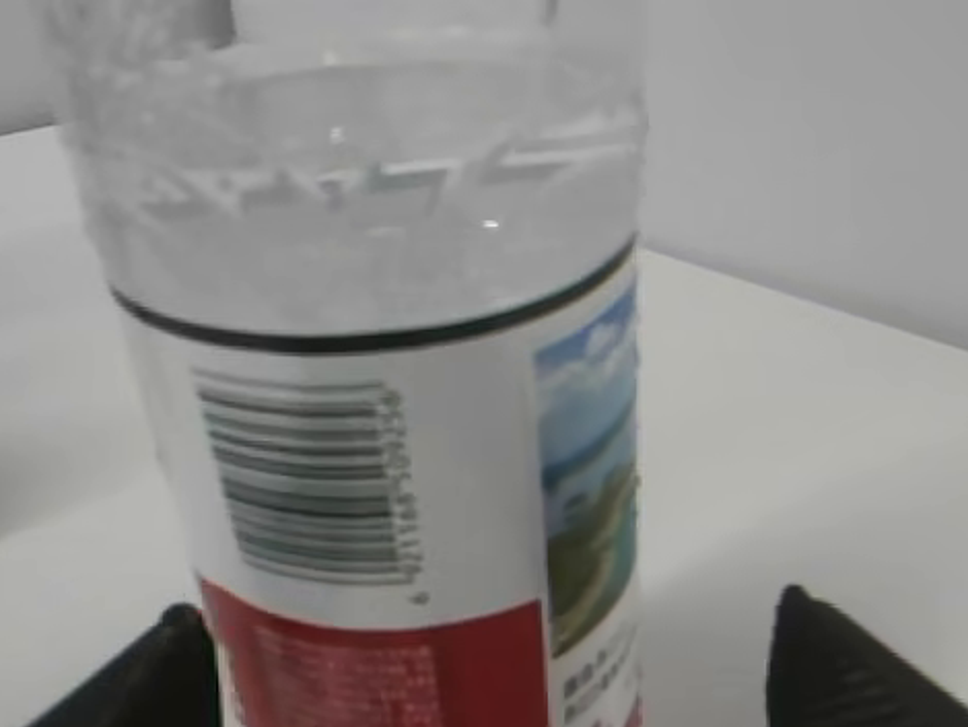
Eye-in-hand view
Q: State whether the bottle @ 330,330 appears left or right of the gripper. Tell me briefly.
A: Relative to my fingers, the bottle @ 330,330 is on my left.
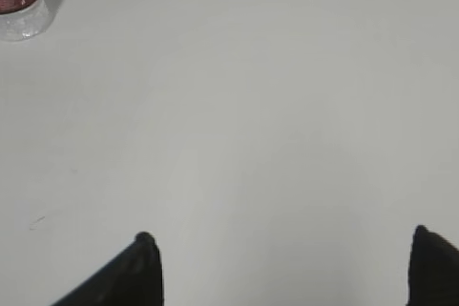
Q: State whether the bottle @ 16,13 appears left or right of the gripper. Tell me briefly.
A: Relative to my fingers, the bottle @ 16,13 is on my left.
